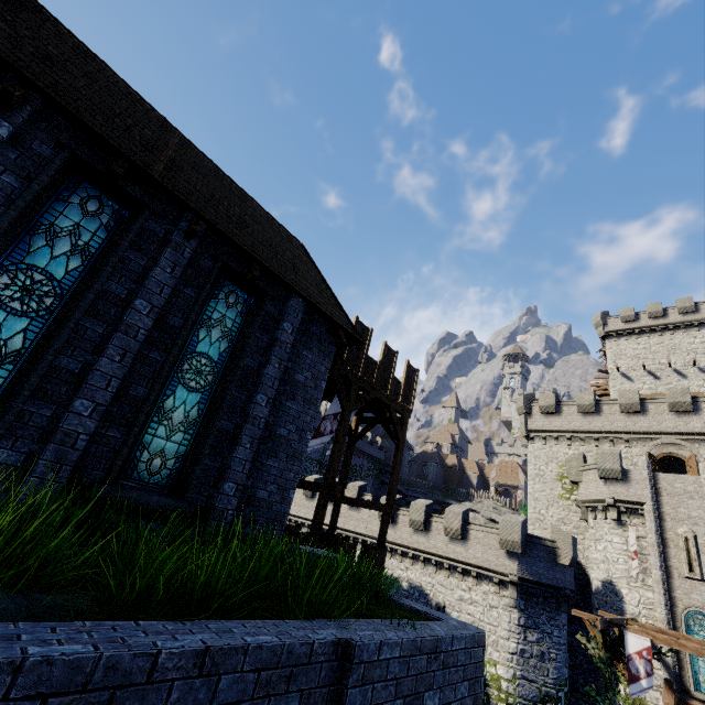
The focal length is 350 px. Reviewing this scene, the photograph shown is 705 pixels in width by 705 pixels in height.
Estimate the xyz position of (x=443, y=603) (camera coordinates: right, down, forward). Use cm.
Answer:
(624, 1722, 2422)

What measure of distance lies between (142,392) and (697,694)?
30.1m

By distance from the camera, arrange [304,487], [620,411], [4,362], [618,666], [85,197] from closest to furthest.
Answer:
[4,362] → [85,197] → [304,487] → [618,666] → [620,411]

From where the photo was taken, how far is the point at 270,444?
336 inches

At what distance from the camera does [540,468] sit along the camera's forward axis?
3108 cm

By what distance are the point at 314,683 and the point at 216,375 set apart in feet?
19.1

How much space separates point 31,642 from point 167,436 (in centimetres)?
511

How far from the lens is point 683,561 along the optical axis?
2080 centimetres

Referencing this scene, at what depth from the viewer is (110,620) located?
272 cm

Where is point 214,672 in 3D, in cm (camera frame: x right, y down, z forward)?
(-103, 239, 263)

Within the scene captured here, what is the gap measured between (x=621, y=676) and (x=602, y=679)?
5.47 m

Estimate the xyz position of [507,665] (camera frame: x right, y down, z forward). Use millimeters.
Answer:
(9063, 18351, 20641)

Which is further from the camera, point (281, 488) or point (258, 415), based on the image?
point (281, 488)

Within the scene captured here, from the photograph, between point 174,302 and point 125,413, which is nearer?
point 125,413

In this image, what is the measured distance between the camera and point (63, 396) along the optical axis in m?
5.59

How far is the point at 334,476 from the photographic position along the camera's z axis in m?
12.5

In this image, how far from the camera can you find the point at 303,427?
30.7ft

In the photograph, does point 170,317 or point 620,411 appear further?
point 620,411

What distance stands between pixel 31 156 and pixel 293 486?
816cm

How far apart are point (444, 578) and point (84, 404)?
26863 millimetres

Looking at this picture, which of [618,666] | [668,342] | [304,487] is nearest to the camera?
[304,487]

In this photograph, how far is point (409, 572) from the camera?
1052 inches

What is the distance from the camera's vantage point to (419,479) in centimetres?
6925
